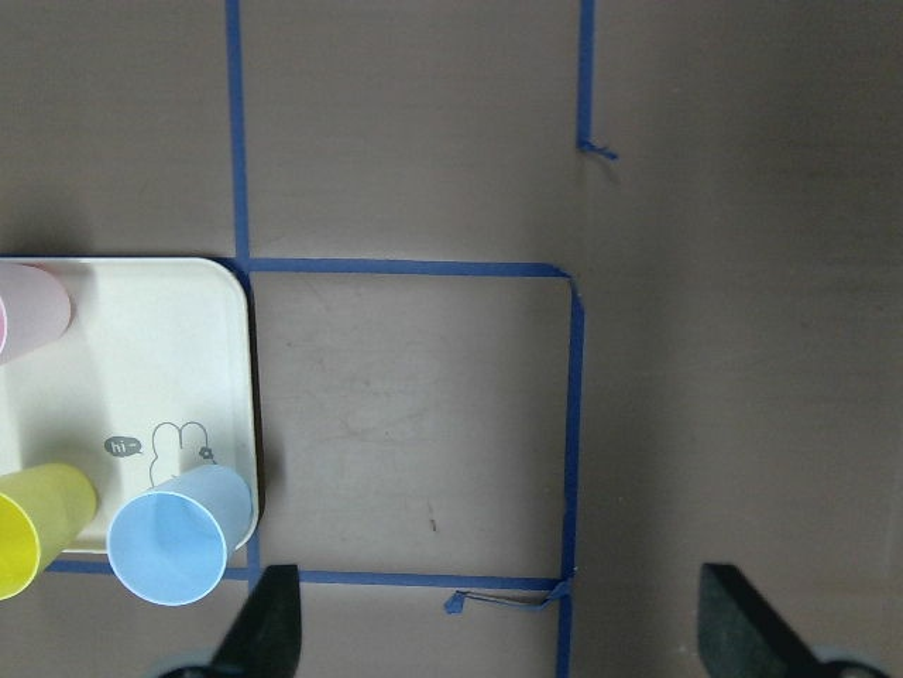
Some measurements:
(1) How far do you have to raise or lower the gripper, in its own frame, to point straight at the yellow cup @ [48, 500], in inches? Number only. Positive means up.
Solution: -3.2
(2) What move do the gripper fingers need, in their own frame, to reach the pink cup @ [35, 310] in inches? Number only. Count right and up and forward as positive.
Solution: [-11.4, 1.9, 10.8]
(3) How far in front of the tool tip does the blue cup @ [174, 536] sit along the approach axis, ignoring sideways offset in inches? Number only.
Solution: 11.7
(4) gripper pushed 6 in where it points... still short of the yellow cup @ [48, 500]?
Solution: yes
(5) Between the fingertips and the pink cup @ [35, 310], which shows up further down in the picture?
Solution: the fingertips
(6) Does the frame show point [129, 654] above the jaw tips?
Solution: no
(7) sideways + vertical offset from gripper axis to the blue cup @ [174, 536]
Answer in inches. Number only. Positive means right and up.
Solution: [-8.6, -4.6]
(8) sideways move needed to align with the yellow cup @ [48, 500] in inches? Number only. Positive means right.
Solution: -11.3
